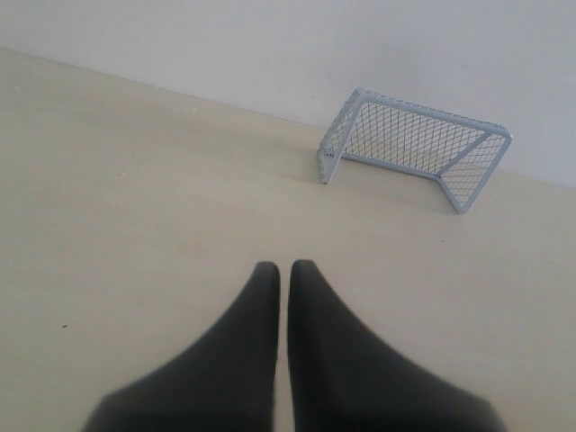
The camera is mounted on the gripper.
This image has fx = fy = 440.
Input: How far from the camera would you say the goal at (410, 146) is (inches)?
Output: 28.5
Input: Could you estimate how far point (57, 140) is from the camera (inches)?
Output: 18.8
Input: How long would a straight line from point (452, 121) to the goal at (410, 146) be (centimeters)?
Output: 18.0
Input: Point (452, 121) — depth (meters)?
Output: 0.544
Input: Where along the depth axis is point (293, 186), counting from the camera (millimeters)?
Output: 545
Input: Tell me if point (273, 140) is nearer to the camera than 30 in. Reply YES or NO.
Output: YES.
